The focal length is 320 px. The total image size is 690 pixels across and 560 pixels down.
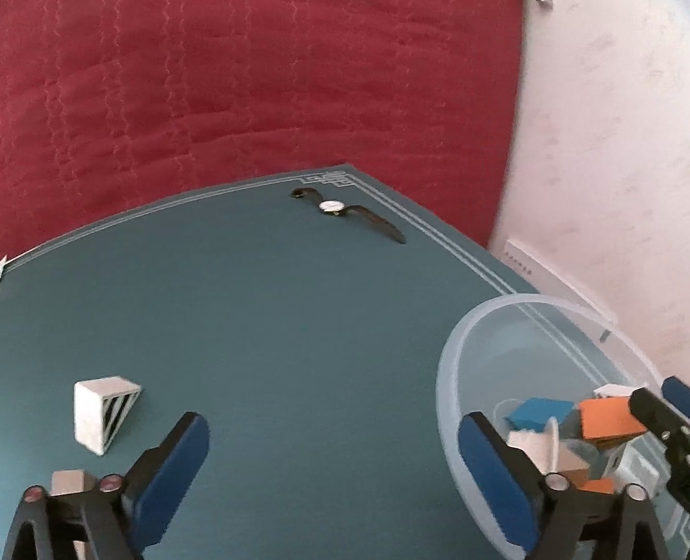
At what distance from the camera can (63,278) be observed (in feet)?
0.891

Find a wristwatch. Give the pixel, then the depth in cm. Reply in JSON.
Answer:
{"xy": [343, 209], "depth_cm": 38.1}

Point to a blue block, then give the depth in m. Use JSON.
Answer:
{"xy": [537, 413], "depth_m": 0.162}

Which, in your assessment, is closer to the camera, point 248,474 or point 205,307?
point 248,474

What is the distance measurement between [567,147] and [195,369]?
33.92 inches

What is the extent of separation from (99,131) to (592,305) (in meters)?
1.047

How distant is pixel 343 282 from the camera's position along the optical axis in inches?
11.05

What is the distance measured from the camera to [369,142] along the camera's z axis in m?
0.565

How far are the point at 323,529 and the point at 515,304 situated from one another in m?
0.203

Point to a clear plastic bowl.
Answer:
(448, 374)

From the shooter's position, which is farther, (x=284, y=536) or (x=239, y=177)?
(x=239, y=177)

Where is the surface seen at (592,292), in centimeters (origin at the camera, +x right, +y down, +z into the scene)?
(61.5, 0.7, 63.0)

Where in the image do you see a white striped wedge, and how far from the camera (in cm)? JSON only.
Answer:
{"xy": [101, 415], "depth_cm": 13.5}

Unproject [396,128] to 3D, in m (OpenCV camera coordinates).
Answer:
(0.101, -0.298, 0.572)

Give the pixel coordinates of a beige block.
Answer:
[68,483]

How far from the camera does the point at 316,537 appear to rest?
0.117 metres

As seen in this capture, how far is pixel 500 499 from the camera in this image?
0.066m

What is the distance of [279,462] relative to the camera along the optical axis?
149mm

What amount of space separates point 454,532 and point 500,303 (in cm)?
16.0

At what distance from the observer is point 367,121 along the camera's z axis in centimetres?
54.1

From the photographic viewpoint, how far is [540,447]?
0.109 metres

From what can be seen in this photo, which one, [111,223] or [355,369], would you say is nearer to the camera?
[355,369]
